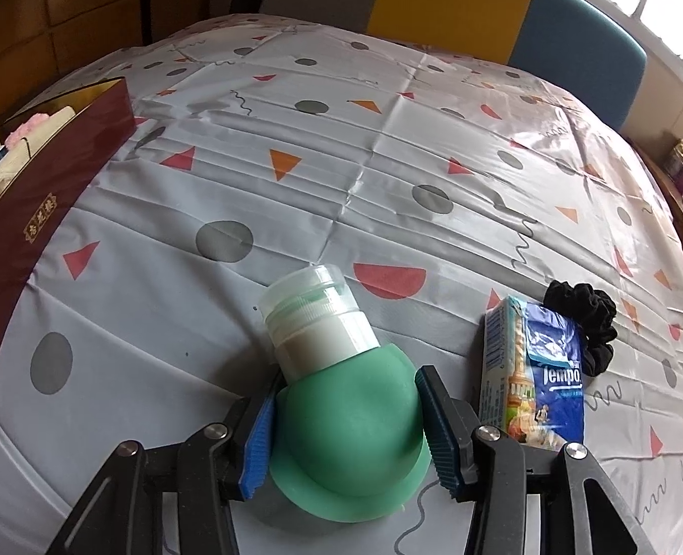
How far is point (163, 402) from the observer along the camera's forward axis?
0.10m

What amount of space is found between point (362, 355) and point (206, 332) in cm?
7.2

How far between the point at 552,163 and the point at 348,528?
0.39 metres

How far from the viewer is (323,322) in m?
0.10

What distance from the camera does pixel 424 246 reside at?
17.5 cm

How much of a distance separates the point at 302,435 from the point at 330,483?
1.9cm

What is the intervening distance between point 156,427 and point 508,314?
6.48 inches

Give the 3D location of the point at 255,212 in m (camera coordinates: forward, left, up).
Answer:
(0.169, 0.049, 0.037)

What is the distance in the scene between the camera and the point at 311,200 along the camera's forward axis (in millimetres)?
182

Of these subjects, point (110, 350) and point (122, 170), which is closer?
point (110, 350)

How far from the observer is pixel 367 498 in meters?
0.09

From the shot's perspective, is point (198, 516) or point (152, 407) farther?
point (152, 407)

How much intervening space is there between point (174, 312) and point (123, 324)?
2.7 cm

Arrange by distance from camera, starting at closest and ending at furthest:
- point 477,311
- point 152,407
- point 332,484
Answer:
point 332,484 < point 152,407 < point 477,311

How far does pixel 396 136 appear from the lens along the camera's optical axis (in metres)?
0.24

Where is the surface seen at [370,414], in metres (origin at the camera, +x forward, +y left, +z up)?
(0.089, -0.009, -0.042)

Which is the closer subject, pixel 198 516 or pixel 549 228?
pixel 198 516

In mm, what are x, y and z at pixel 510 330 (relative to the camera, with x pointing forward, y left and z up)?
(126, -78, -24)

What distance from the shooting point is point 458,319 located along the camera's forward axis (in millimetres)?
151

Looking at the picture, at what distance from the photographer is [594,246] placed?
214 millimetres

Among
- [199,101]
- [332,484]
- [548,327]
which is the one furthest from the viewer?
[199,101]

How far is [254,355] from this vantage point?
0.12 metres

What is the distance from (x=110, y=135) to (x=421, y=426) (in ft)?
0.92
